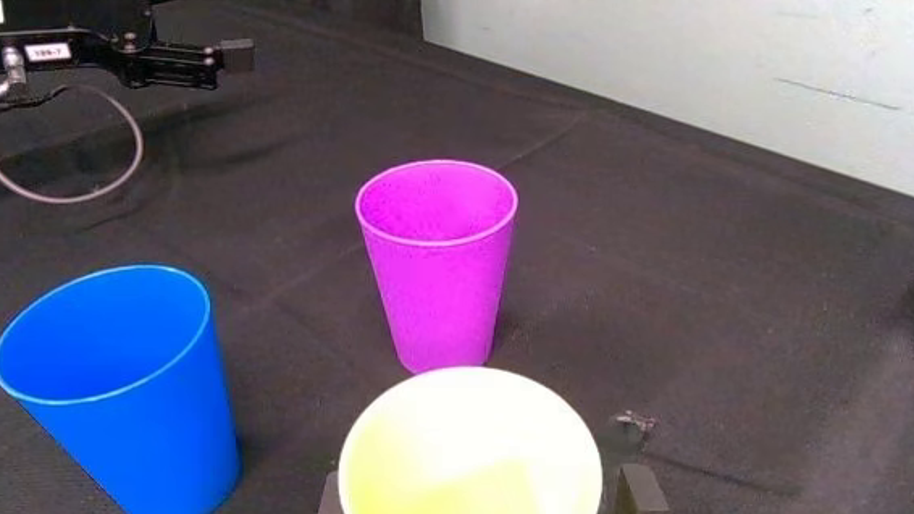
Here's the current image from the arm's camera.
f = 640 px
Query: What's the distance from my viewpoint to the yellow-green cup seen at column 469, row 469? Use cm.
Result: 19.1
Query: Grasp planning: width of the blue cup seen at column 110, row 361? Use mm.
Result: 58
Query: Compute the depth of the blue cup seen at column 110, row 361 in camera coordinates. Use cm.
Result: 23.1
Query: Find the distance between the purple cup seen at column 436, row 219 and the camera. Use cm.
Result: 29.0
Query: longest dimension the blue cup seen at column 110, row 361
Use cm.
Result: 9.0
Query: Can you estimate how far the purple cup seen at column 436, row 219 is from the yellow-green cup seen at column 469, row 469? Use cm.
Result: 13.2
